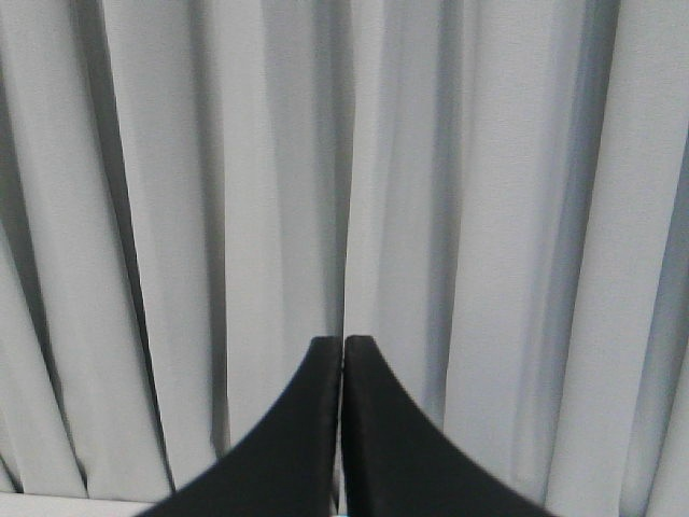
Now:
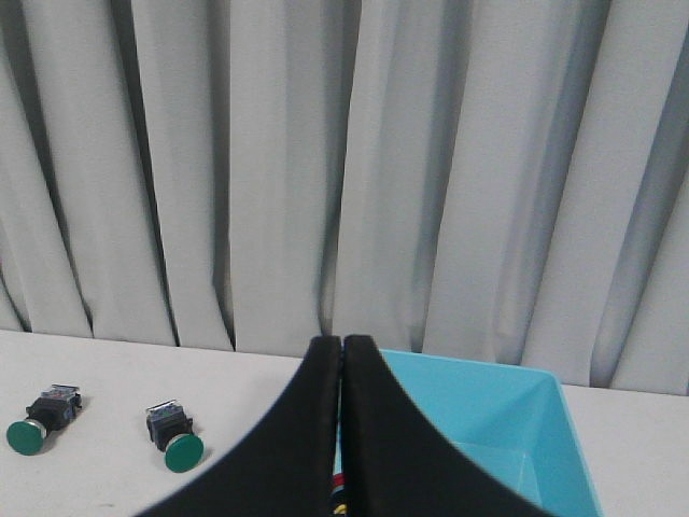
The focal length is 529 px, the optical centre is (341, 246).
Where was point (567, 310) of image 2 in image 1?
[589, 453]
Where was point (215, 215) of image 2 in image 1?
[213, 368]
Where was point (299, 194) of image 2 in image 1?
[299, 345]
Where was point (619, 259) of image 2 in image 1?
[637, 396]
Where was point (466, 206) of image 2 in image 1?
[472, 352]
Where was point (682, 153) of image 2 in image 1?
[688, 289]
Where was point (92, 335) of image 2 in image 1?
[86, 495]
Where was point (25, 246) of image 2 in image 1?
[16, 408]
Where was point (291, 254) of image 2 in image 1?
hidden
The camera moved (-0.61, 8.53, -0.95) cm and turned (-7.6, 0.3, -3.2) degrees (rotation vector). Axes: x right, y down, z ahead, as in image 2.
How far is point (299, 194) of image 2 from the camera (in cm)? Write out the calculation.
Match in image 1: (299, 345)
Lens distortion: small
Corrected for the turn = (299, 345) rotated by (7.6, -0.3, 3.2) degrees = (293, 271)
Shift in y = 271 - 194 = 77 px
Pixels from centre = 271 - 246 = 25 px
Depth = (focal length × move down - pixels from centre × move ahead) / shift = (529 × 8.53 - 25 × (-0.95)) / 77 = (4512.37 - (-23.75)) / 77 = 4536.12 / 77 = 58.9 cm
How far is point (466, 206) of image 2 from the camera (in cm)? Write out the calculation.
Match in image 1: (472, 352)
Lens distortion: small
Corrected for the turn = (472, 352) rotated by (7.6, -0.3, 3.2) degrees = (463, 287)
Shift in y = 287 - 206 = 81 px
Pixels from centre = 287 - 246 = 41 px
Depth = (focal length × move down - pixels from centre × move ahead) / shift = (529 × 8.53 - 41 × (-0.95)) / 81 = (4512.37 - (-38.95)) / 81 = 4551.32 / 81 = 56.2 cm
